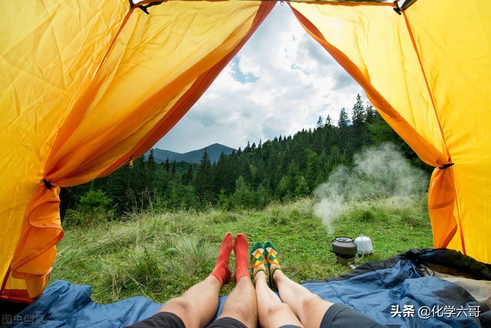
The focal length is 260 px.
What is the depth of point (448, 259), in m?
0.935
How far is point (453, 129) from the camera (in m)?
0.929
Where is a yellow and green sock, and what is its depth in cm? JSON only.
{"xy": [271, 260], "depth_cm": 110.1}
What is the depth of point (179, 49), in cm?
86.7
